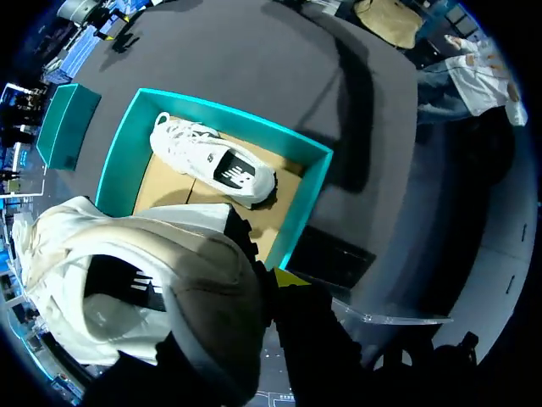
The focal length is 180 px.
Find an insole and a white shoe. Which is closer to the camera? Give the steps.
Insole: pixel (234, 173), depth ≈ 32.2 cm
White shoe: pixel (190, 147), depth ≈ 27.6 cm
Comparison: 27.6 < 32.2
Closer to the camera: white shoe
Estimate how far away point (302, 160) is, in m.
0.33
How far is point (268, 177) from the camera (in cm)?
25.8
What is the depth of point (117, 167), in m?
0.27
